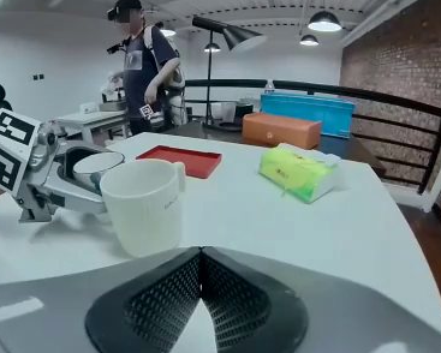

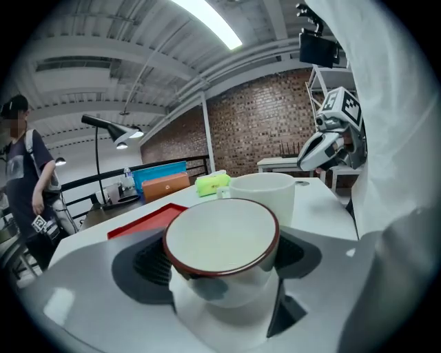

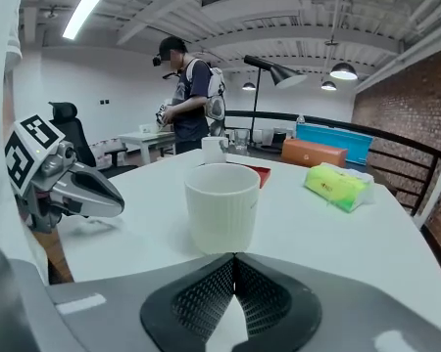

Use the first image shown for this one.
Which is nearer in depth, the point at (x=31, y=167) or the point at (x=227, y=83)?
The point at (x=31, y=167)
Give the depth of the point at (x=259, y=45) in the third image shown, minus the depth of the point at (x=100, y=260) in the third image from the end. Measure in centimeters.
315.2 centimetres
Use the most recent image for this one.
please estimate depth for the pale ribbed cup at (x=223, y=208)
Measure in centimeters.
14.0 centimetres
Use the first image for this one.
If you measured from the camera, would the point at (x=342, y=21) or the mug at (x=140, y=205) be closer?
The mug at (x=140, y=205)
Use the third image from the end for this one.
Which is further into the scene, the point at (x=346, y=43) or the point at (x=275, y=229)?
The point at (x=346, y=43)
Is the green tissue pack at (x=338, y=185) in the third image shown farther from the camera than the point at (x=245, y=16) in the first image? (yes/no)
No
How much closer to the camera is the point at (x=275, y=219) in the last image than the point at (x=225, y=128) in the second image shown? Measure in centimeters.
200.5 centimetres
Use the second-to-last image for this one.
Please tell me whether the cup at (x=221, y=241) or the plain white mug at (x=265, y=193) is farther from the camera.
The plain white mug
